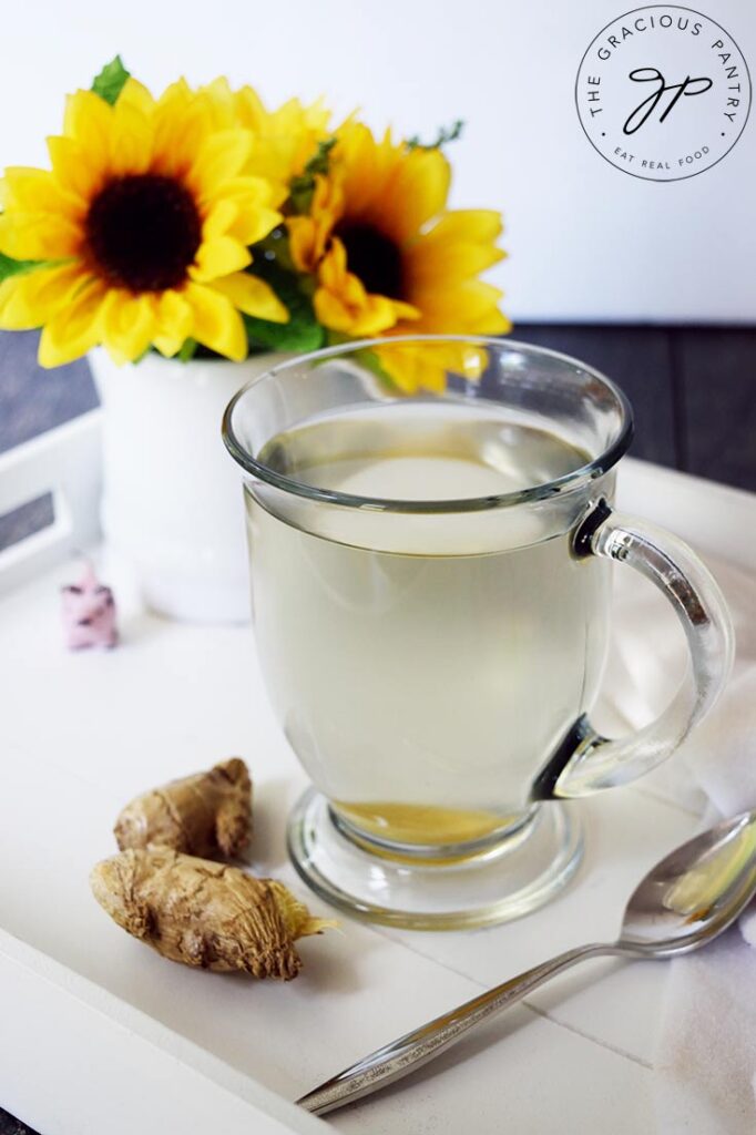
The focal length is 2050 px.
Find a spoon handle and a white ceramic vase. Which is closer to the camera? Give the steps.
Spoon handle: at (437, 1035), depth: about 48.3 cm
White ceramic vase: at (176, 482), depth: about 66.4 cm
Comparison: 48.3 < 66.4
Closer to the camera: spoon handle
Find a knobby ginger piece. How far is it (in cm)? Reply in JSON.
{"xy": [203, 912], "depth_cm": 50.6}
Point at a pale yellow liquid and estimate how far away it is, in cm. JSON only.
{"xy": [421, 626], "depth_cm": 49.7}
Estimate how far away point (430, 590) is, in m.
0.492
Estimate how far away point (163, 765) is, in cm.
59.5
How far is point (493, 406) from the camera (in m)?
0.576
